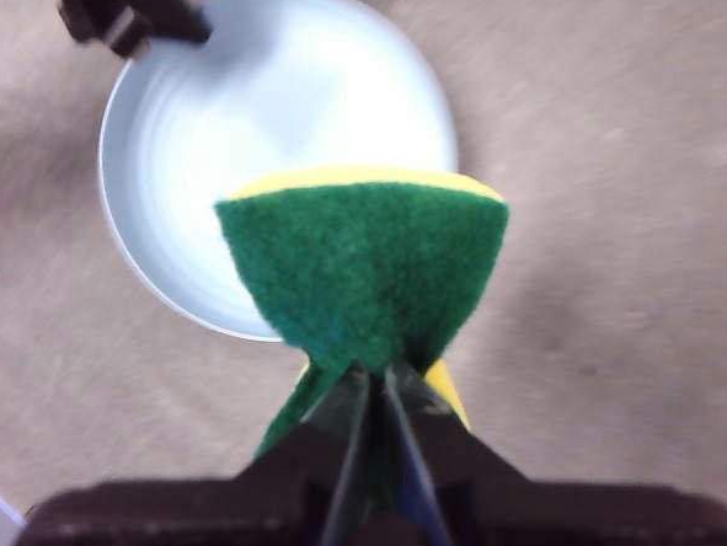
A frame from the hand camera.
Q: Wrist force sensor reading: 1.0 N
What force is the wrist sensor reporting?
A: The wrist sensor is reporting a force of 1.0 N.
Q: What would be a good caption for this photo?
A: Gripper holding a green and yellow sponge
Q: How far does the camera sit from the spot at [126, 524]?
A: The spot at [126, 524] sits about 2.1 inches away.
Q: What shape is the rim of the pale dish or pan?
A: round
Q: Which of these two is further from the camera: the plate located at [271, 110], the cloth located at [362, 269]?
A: The plate is the farther one.
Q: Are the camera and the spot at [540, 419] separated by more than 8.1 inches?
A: Yes
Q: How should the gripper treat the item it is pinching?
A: Keep a steady, firm squeeze on it, since it is soft and bends easily without breaking.
